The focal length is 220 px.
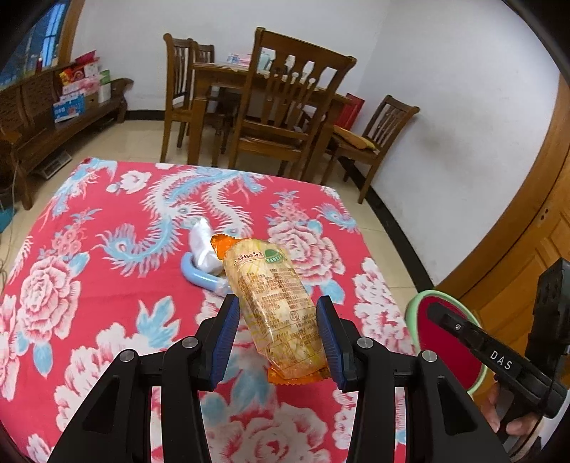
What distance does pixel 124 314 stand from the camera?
0.171 metres

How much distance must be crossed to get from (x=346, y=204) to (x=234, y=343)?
1586mm

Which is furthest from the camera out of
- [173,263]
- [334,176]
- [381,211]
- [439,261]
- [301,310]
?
[334,176]

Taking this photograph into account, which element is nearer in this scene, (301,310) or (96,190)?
(301,310)

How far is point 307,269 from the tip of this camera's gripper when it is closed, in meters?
0.163

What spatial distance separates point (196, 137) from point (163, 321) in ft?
3.655

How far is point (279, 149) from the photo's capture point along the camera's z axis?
982mm

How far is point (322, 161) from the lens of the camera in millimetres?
2082

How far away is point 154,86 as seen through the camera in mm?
1627

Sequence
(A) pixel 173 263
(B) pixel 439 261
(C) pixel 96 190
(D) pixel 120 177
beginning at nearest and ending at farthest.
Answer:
(A) pixel 173 263 < (C) pixel 96 190 < (D) pixel 120 177 < (B) pixel 439 261

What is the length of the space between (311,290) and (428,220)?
128.6cm

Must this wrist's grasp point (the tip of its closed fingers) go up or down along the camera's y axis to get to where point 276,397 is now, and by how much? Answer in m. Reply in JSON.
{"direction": "down", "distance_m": 0.106}

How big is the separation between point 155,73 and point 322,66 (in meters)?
2.044

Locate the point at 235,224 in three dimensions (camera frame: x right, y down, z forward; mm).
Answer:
(-65, -27, 309)

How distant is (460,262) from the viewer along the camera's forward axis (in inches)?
35.69

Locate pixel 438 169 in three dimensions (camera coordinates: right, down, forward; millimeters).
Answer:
(1001, -470, 1072)

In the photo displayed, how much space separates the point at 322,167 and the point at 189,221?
1880mm

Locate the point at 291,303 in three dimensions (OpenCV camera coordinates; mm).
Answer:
(6, 34, 121)

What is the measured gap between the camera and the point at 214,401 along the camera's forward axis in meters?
0.148

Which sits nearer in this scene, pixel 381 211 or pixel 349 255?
pixel 349 255

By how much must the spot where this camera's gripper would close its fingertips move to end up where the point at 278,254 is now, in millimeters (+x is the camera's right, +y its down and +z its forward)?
(-1, -28, 12)

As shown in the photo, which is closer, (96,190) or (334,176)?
(96,190)

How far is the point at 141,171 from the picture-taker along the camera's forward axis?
13.14 inches

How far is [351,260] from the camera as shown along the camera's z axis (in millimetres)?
331

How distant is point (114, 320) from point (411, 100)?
1990mm

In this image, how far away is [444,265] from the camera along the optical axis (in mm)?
1013

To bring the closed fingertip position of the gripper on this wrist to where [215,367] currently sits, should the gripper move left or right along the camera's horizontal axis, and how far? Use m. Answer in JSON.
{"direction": "left", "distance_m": 0.023}
